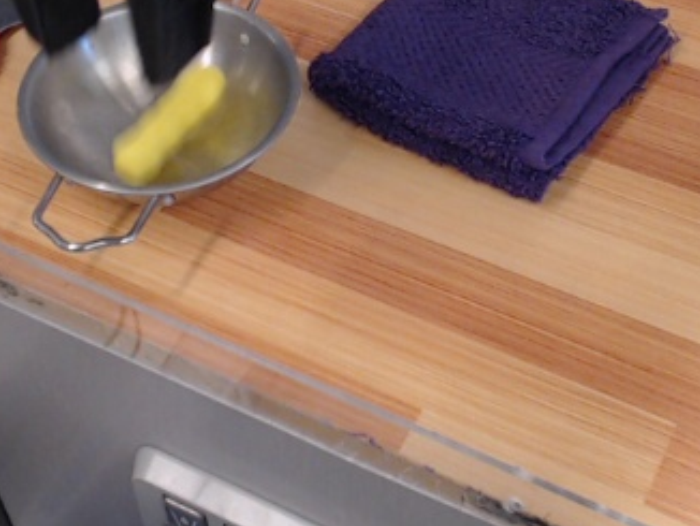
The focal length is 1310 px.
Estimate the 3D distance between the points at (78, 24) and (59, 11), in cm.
1.1
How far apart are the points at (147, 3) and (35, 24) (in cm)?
5.5
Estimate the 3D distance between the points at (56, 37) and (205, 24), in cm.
5.1
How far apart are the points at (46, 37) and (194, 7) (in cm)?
5.1
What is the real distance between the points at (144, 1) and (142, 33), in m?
0.013
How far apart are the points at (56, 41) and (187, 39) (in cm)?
4.7
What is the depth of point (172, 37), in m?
0.381
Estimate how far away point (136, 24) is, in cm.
38.2
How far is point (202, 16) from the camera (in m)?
0.401
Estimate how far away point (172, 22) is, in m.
0.377
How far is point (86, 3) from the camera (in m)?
0.425
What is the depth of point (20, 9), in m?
0.409
